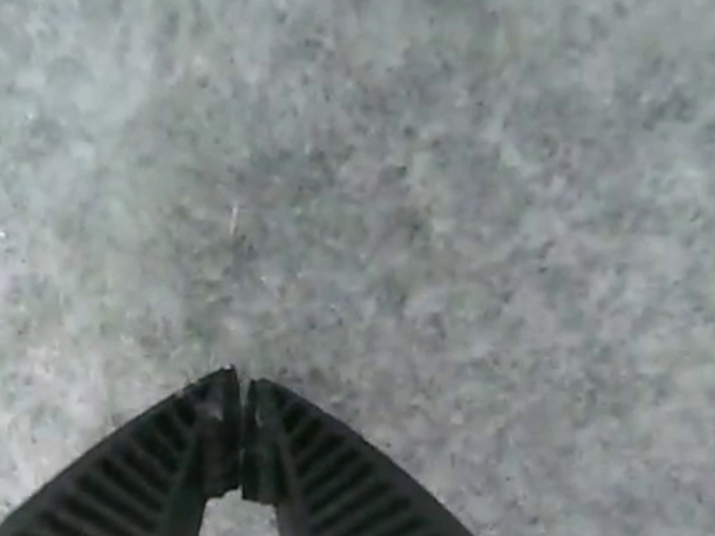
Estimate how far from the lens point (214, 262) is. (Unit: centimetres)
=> Approximately 13.0 centimetres
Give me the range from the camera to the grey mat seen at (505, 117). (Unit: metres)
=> Approximately 0.126 metres
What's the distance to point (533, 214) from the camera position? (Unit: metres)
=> Approximately 0.129 metres
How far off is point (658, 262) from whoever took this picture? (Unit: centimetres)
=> Approximately 13.0 centimetres
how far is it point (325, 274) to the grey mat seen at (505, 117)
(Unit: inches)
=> Approximately 1.5 inches
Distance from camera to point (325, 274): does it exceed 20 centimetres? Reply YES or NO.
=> NO
